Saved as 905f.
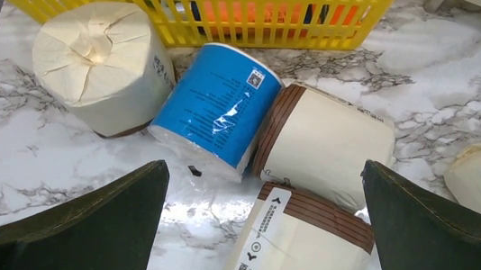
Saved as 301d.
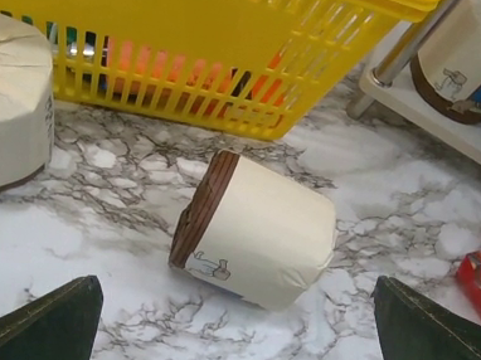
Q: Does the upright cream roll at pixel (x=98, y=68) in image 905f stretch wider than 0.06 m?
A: Yes
